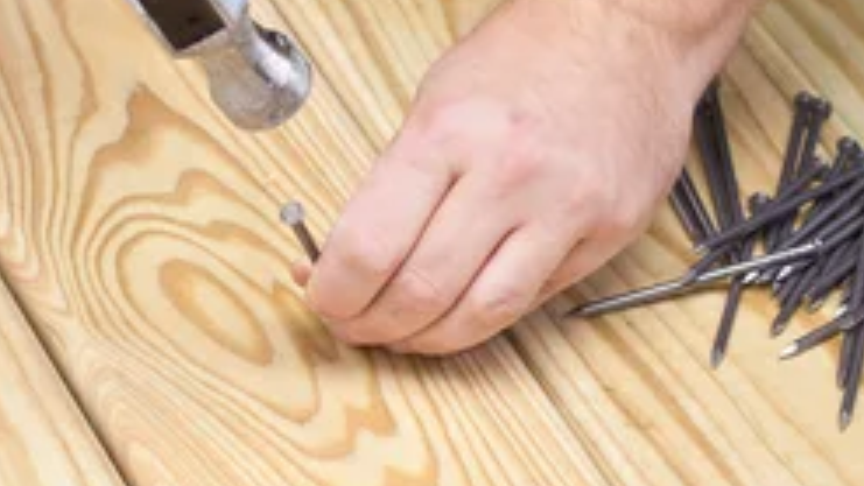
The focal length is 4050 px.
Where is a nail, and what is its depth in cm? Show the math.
Pixel: (690, 284)
Opposite edges: (568, 316), (809, 253)
Apparent span = √((809 − 568)² + (316 − 253)²) = 249 px
Actual span ≈ 7.7 cm
Distance = focal length × actual span ÷ apparent span = 4050 × 7.7 ÷ 249 = 125.2 cm
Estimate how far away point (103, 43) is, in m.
1.30
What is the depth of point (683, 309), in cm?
124.3
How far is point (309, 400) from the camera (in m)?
1.21
